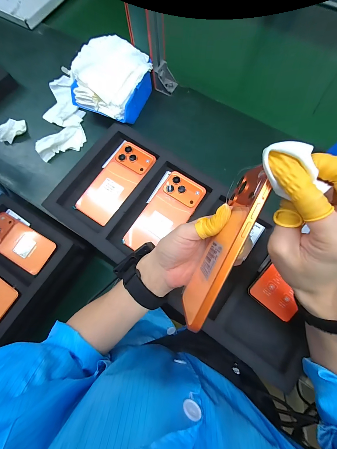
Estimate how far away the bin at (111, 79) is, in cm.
41.2
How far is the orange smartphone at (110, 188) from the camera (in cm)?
38.7
